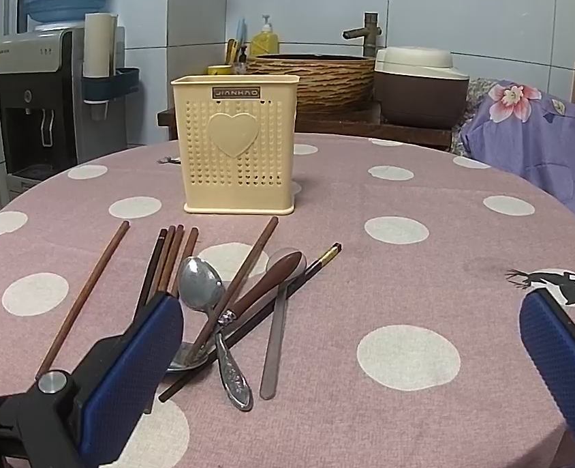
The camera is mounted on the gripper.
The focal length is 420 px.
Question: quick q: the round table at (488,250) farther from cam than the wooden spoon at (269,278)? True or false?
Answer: true

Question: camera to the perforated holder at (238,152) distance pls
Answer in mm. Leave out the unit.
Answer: 465

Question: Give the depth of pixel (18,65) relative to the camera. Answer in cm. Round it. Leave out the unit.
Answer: 92

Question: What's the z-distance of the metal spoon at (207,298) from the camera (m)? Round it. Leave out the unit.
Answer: 0.33

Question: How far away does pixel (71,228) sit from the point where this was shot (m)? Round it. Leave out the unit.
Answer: 0.46

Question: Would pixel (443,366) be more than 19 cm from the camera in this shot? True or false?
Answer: true

